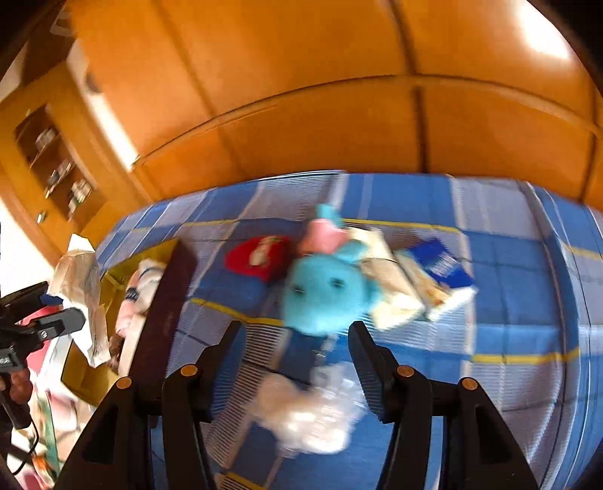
At what distance from the camera does the teal plush toy at 327,291 appear? Use metres. Reply in plain English. -> 0.174 meters from the camera.
For the teal plush toy at 327,291, is its width over 0.18 meters? -> No.
Estimate the camera's range to the small packet at 436,274. Use metres. Reply in plain English. -> Roughly 0.182 meters from the viewpoint.
Calculate the distance from the teal plush toy at 327,291 to the small packet at 436,274. Use metres. Reply in plain English. -> They're about 0.104 meters apart.
